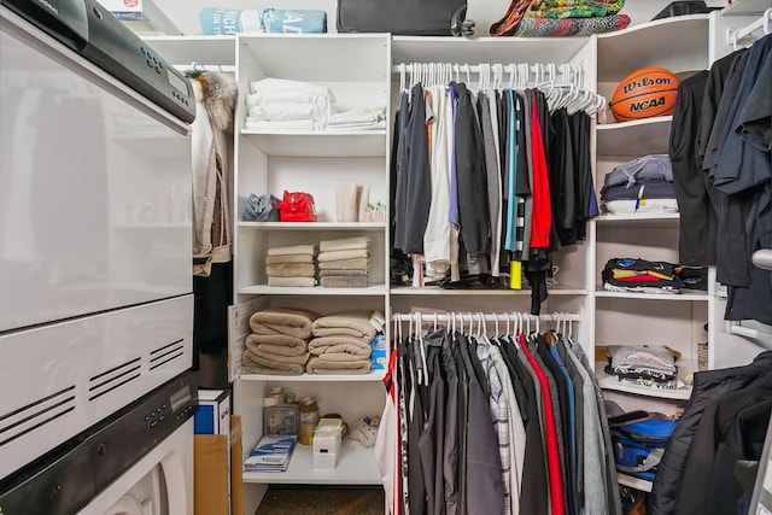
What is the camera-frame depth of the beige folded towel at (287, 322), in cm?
149.7
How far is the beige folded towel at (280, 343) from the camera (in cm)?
148.7
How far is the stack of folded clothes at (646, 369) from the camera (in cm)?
147.0
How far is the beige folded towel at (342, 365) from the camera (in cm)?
147.7
